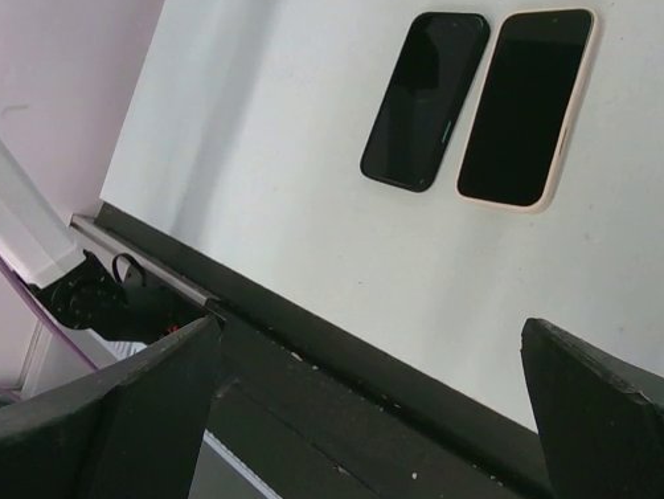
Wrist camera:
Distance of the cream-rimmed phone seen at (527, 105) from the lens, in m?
0.372 metres.
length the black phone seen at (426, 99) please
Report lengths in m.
Approximately 0.149 metres.
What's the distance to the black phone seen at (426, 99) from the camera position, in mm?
Estimated at 424 millimetres.
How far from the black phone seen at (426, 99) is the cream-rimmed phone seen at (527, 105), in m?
roughly 0.088 metres
